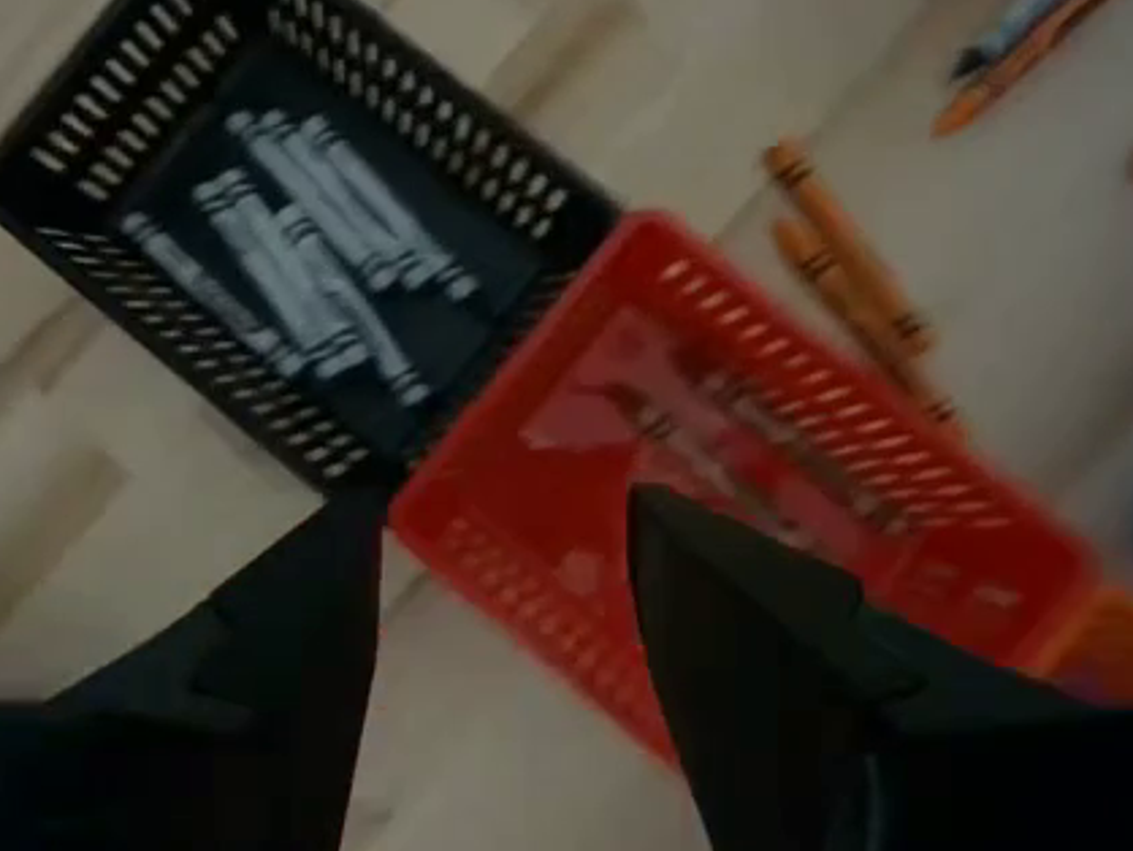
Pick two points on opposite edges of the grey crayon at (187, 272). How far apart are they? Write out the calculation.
Real span ≈ 7.7 cm
Edges: (126, 216), (297, 372)
Span in the image = √((297 - 126)² + (372 - 216)²) = 231 px
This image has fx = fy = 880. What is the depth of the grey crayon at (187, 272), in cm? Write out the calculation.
Distance = focal length · real span / span in the image = 880 · 7.7 / 231 = 29.3 cm
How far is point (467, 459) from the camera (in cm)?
25.0
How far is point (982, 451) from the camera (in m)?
0.283
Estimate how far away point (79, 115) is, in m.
0.255
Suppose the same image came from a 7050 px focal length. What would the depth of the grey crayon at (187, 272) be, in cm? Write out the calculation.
Distance = focal length · real span / span in the image = 7050 · 7.7 / 231 = 235.0 cm
